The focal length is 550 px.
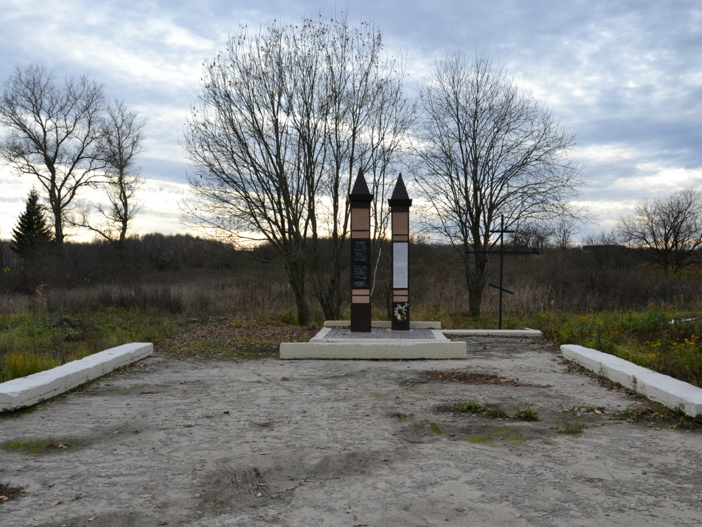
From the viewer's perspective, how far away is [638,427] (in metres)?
5.51

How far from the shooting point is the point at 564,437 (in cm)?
513

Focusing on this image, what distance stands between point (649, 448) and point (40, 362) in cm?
767

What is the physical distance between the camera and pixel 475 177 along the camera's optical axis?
17524mm

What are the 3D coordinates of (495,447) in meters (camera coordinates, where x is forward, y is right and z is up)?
(4.85, 1.29, -1.64)

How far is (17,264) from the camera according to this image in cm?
3196

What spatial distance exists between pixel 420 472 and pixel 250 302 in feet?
53.9

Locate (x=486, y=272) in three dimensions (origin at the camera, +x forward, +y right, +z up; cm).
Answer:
(1760, 437, -30)

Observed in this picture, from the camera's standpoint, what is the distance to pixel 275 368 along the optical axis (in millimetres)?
9357

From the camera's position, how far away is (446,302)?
63.1 ft

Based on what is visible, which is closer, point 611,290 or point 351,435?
point 351,435

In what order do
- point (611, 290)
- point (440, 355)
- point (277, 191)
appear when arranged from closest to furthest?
1. point (440, 355)
2. point (277, 191)
3. point (611, 290)

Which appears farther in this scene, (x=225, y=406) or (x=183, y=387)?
(x=183, y=387)

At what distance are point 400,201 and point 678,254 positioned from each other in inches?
901

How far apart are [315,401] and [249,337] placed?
23.7 feet

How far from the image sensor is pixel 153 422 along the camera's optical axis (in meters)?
5.79

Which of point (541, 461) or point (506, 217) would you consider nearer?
point (541, 461)

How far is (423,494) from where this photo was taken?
3.82 m

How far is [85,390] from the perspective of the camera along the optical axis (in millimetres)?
7489

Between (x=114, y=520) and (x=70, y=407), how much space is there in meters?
3.55

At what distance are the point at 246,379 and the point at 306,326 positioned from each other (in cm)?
787

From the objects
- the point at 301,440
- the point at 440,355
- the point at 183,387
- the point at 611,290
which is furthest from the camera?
the point at 611,290

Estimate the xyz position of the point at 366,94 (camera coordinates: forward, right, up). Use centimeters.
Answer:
(1548, 44, 480)
